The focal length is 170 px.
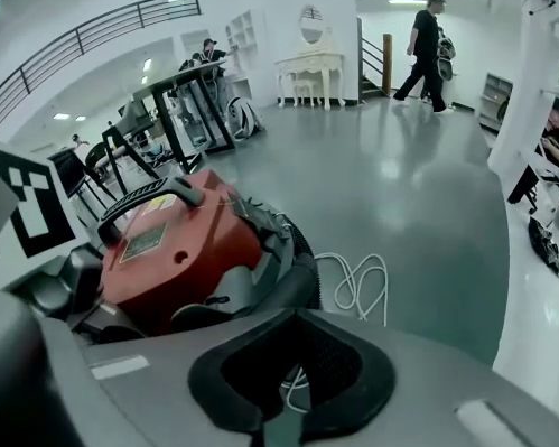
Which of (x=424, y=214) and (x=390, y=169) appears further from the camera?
(x=390, y=169)

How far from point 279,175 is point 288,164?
5.70 inches

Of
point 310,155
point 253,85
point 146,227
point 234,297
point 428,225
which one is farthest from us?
point 253,85

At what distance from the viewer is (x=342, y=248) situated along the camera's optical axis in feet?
1.93

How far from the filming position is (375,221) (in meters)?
0.63

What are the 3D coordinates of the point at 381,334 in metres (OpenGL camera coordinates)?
(0.046, -0.052, -0.061)

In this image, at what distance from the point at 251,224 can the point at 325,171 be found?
0.87 meters

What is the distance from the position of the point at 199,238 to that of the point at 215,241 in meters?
0.01

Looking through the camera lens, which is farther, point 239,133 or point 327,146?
point 239,133

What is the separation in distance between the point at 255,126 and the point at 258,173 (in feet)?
3.23

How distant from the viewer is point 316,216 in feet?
2.38

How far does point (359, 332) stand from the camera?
6.9 centimetres

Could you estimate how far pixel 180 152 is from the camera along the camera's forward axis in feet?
4.18

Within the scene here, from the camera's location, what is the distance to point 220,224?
0.556 ft

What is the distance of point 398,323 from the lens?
1.219 ft

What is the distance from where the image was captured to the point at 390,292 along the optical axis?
0.44 meters

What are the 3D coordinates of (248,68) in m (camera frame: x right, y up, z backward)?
(-0.636, 2.824, -2.475)

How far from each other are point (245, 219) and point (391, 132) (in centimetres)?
171.9

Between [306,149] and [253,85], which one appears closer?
[306,149]

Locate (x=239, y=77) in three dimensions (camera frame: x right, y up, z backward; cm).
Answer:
(-83.7, 280.6, -267.8)

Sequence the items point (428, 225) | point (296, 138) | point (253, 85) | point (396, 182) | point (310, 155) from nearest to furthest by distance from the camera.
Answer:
point (428, 225)
point (396, 182)
point (310, 155)
point (296, 138)
point (253, 85)

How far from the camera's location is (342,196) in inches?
30.67

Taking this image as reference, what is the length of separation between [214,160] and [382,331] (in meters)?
1.63
